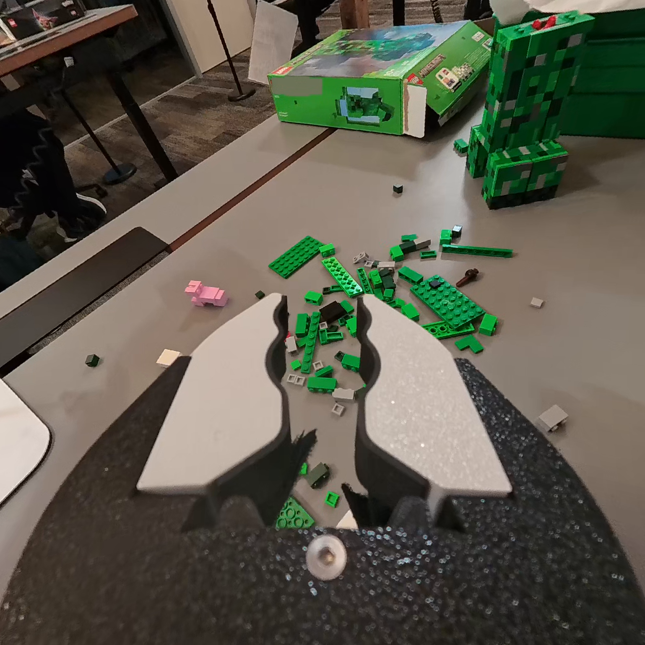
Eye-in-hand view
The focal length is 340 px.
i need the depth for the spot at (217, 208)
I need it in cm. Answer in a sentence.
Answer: In this image, the depth of the spot at (217, 208) is roughly 50 centimeters.
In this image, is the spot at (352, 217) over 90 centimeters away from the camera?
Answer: nope
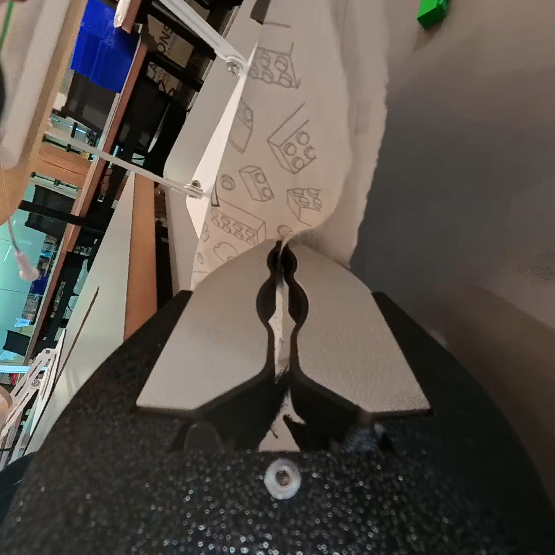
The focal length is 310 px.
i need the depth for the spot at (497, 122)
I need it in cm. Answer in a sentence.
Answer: In this image, the depth of the spot at (497, 122) is roughly 12 centimeters.
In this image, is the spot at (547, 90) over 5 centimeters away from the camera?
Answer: yep
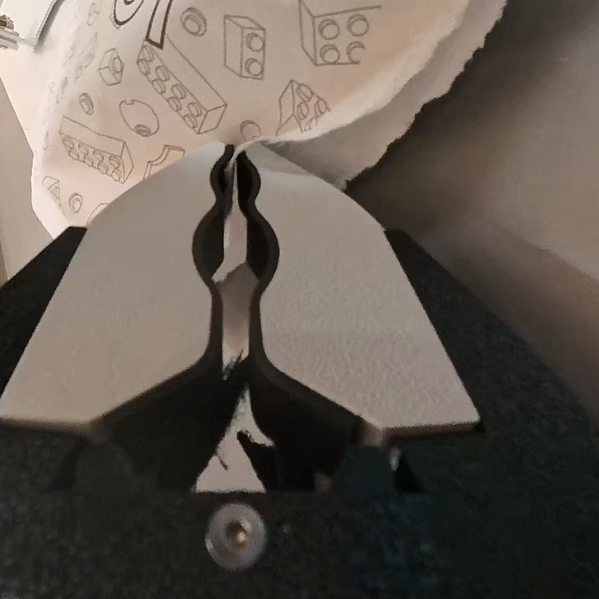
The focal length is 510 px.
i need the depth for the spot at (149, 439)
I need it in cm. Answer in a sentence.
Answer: In this image, the depth of the spot at (149, 439) is roughly 7 centimeters.
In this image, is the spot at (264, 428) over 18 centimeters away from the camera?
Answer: nope
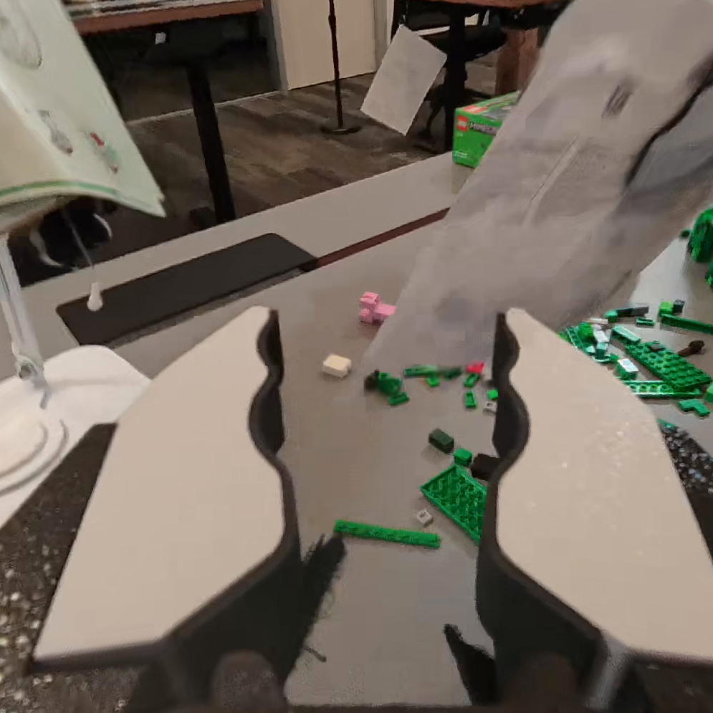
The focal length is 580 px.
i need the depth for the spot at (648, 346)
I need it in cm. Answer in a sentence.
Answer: In this image, the depth of the spot at (648, 346) is roughly 48 centimeters.
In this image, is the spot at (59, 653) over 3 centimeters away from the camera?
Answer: yep
